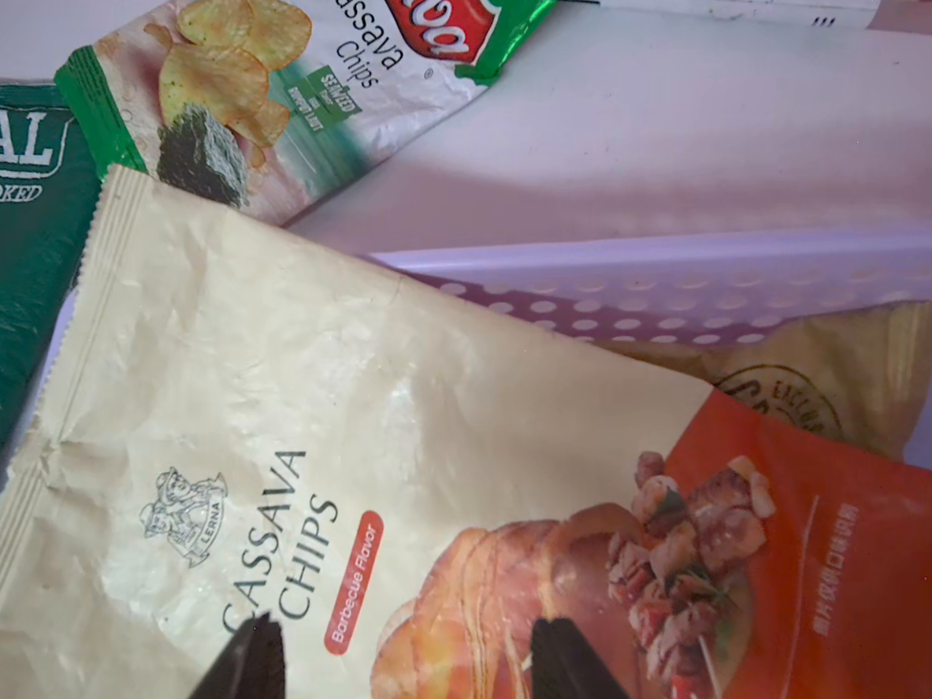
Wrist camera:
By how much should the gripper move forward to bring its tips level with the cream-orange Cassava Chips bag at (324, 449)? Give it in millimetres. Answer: 70 millimetres.
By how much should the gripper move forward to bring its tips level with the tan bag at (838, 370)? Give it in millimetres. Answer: 83 millimetres.
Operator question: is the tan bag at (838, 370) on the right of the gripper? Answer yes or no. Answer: Yes.
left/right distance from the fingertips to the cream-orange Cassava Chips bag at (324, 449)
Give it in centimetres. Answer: Left by 3.0 centimetres.
